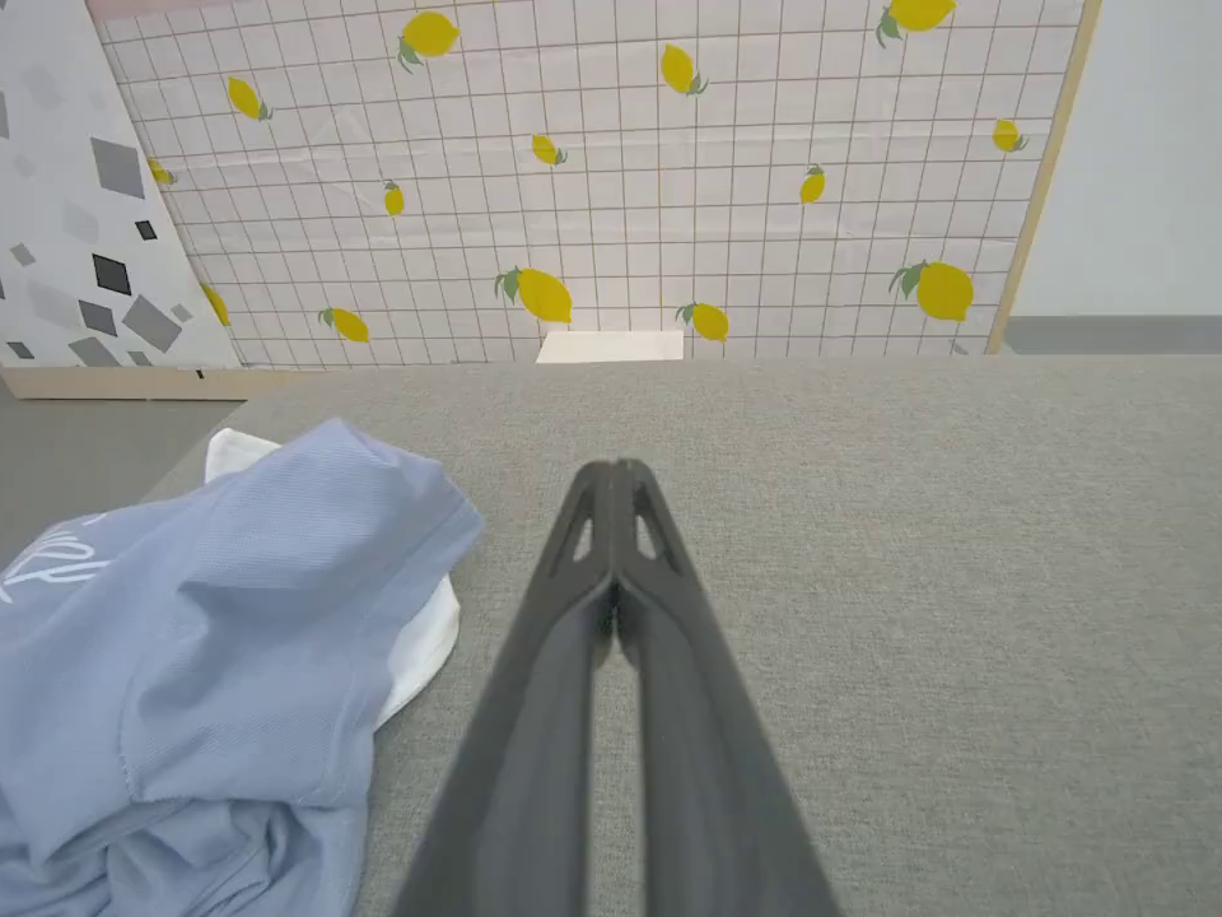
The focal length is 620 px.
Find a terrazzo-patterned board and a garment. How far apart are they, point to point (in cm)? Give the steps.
Terrazzo-patterned board: pixel (716, 157), depth ≈ 82.9 cm
Garment: pixel (99, 759), depth ≈ 15.4 cm
Difference in the image plane ≈ 54.2 cm
Depth difference = 82.9 - 15.4 = 67.5 cm
Total distance = √(difference in the image plane² + depth difference²) = √(54.2² + 67.5²) = 86.6 cm
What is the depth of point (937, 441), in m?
0.35
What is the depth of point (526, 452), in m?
0.37
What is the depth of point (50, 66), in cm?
85.0
